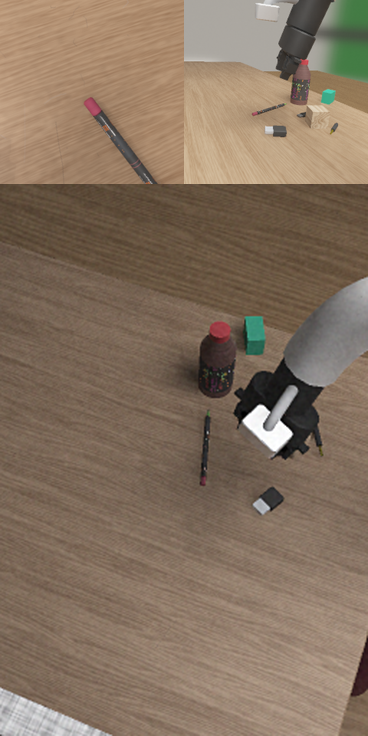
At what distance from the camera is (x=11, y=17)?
0.692 feet

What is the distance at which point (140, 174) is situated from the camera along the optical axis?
0.755 feet

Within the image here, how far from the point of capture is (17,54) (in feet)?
0.689

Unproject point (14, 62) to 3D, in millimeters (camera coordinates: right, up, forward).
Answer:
(-57, 22, 209)

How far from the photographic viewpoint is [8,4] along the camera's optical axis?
8.29 inches

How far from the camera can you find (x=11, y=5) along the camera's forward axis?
8.33 inches

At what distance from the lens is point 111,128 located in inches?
8.78

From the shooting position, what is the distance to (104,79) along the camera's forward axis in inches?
9.18

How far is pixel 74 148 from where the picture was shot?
220 mm

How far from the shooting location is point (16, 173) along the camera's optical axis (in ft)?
0.666
